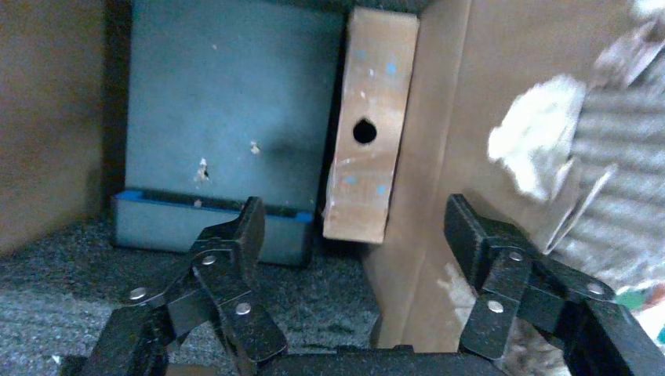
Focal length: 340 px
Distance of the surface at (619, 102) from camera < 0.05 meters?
No.
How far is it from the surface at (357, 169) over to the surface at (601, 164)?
0.162 meters.
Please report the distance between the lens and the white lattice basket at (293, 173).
I can't answer that: there isn't a white lattice basket in the photo.
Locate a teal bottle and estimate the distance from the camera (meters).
I can't find the teal bottle in this picture.
